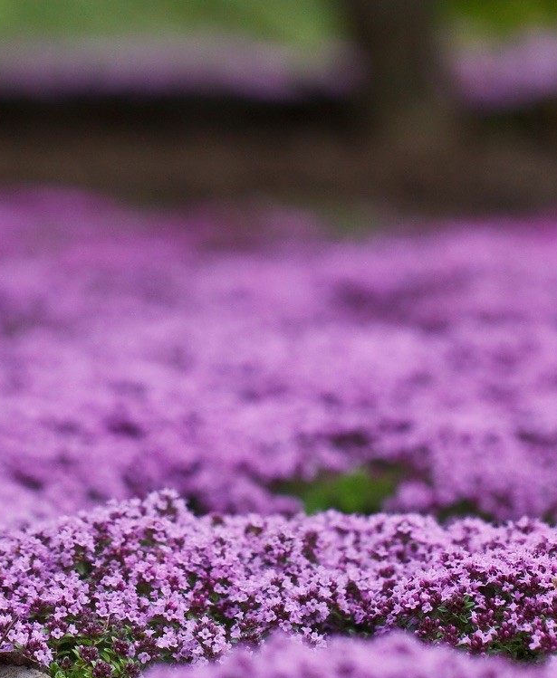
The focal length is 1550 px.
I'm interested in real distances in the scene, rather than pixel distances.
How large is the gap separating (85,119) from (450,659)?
17.5 meters

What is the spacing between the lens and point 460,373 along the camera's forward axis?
780 cm

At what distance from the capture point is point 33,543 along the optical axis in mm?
5170

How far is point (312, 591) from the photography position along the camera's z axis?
4950mm

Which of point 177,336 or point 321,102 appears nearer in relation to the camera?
point 177,336

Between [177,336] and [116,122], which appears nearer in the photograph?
[177,336]

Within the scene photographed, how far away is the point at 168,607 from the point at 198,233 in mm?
8216

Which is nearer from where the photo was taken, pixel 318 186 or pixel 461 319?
pixel 461 319

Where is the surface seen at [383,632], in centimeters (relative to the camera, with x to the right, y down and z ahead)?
(32, 91, 484)

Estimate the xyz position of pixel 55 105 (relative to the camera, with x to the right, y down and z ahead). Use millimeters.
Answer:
(-3044, -3194, 20994)

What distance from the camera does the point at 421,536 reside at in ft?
17.1

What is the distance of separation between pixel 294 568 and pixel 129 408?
195 cm

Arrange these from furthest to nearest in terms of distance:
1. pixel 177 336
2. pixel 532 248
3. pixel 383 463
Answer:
pixel 532 248, pixel 177 336, pixel 383 463

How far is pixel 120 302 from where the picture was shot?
394 inches

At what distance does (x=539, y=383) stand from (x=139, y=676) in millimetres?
3369

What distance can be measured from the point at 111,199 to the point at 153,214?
1.03 m

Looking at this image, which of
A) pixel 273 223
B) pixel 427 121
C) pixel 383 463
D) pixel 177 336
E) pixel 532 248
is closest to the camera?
pixel 383 463

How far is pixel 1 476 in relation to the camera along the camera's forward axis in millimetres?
6287

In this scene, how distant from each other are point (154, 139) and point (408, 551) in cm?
1441

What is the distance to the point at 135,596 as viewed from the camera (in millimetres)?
4870

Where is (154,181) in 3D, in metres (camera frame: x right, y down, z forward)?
(-1.25, -1.58, 15.49)

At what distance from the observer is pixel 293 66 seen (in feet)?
87.9

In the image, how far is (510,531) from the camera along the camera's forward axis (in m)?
5.38
